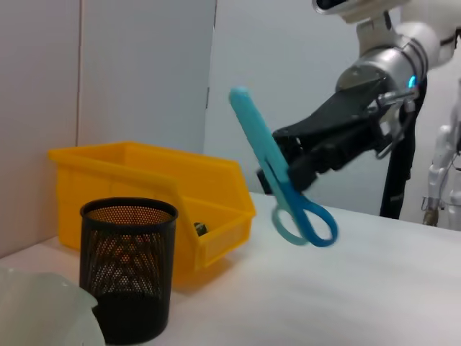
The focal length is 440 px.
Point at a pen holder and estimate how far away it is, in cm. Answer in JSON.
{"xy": [127, 232], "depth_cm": 34.1}
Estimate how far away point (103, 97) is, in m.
0.614
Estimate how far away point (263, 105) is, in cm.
91.4
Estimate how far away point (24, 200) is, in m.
0.517
